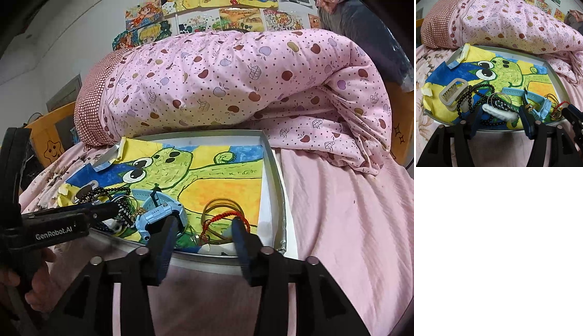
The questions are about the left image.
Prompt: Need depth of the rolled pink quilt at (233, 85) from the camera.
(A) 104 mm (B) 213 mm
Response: B

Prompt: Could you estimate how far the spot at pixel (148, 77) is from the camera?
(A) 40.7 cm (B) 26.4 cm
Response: B

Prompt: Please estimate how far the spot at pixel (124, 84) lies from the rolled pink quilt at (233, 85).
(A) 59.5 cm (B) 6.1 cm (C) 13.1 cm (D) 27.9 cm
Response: D

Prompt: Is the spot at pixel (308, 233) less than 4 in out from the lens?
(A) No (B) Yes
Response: A

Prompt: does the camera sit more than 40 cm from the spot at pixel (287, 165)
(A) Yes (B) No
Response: B

